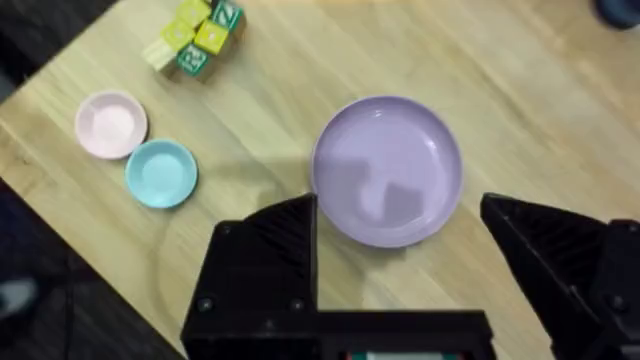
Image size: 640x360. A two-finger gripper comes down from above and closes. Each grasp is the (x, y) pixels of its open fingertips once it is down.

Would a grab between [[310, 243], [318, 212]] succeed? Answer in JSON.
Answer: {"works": false, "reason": "misses"}

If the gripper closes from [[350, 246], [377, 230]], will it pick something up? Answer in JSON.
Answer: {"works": false, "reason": "slips"}

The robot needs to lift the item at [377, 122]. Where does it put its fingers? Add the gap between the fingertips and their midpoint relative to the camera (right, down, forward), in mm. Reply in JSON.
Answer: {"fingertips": [[303, 161], [328, 169]], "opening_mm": 32, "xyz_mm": [-2, -22, 439]}

